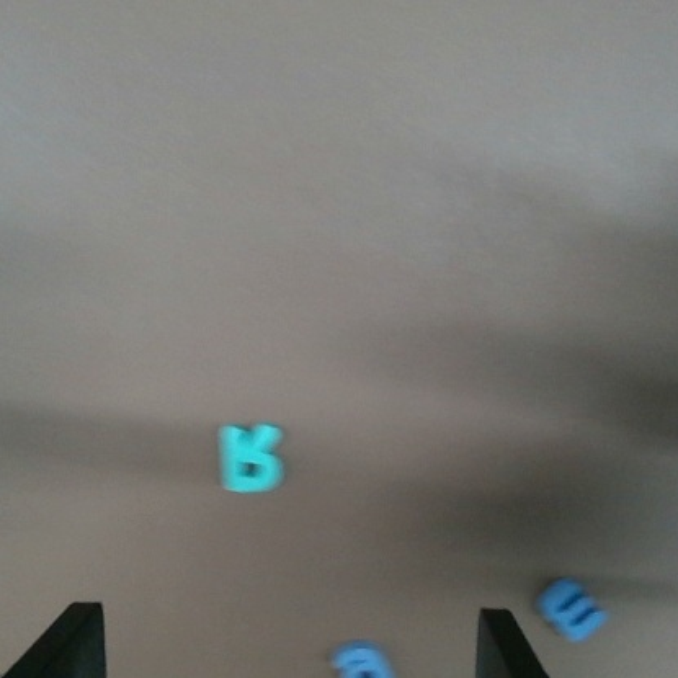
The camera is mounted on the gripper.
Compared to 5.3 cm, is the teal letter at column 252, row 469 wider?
No.
